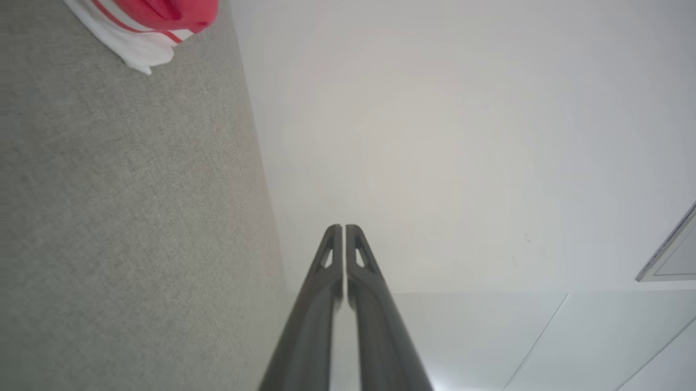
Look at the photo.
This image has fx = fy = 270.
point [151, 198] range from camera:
0.167 m
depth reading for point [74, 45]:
0.118 m
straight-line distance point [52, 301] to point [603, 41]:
0.688 m
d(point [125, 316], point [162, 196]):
0.075 m
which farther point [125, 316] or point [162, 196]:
Point [162, 196]
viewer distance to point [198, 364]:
0.217 m
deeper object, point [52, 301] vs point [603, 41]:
Point [603, 41]
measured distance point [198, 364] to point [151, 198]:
0.150 m
